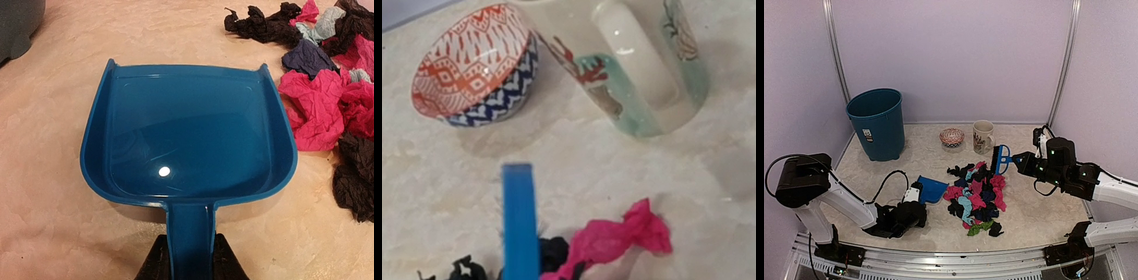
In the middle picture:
Could you estimate how far the point at <386, 80> is from the camera?
(A) 29.9 cm (B) 60.8 cm
Answer: B
does the point at <625, 63> sit closer to the lens than the point at <517, 132> does
(A) Yes (B) No
Answer: A
So is the point at <533, 155> further from the camera than 22 cm, would you say?
(A) No (B) Yes
Answer: B
the point at <537, 63> vs the point at <622, 170>, which is further away
(A) the point at <622, 170> (B) the point at <537, 63>
Answer: B
Judging from the image, how far is the point at <517, 132> from the point at <622, 170>?
(A) 11.0 cm (B) 5.7 cm (C) 3.0 cm (D) 21.1 cm
Answer: A
does the point at <698, 76> exceed 20 cm in distance from the camera
(A) Yes (B) No
Answer: A
Find the real distance, not the image one, between the point at <537, 63> and the point at <698, 76>.
(A) 13.5 cm (B) 22.9 cm
Answer: A
